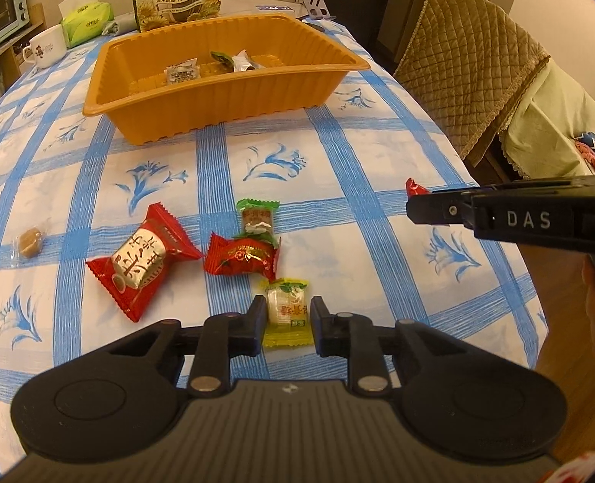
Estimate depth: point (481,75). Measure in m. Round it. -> Around 0.53 m.
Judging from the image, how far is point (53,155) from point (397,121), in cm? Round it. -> Around 40 cm.
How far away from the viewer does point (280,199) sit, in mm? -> Around 220 mm.
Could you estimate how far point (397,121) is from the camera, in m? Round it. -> Around 0.31 m.
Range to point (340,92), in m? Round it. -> Around 0.33 m.
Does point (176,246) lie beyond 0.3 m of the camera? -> No.
